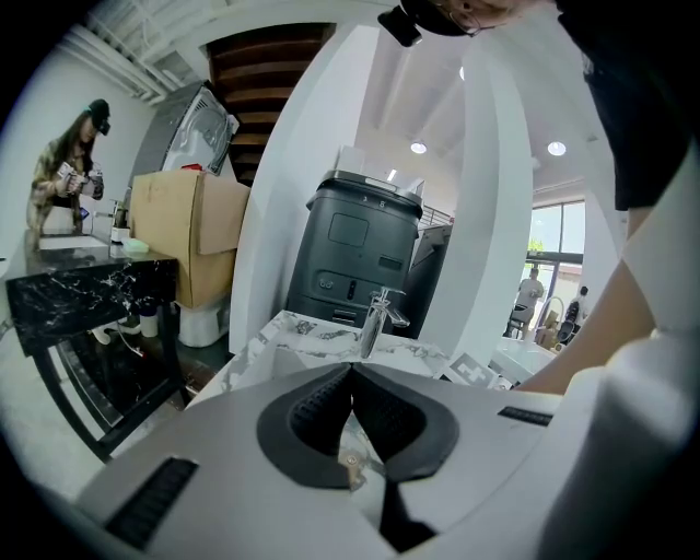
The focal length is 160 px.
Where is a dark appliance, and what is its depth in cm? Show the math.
Pixel: (356, 258)
Edges: (302, 238), (411, 262)
Apparent size = sqrt((411 - 302)**2 + (262 - 238)**2) = 112 px
Real size ~ 51.9 cm
Depth = focal length * real size / apparent size = 160 * 51.9 / 112 = 74.1 cm
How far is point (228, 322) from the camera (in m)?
0.971
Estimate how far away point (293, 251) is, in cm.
107.5
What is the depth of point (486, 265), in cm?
41.5
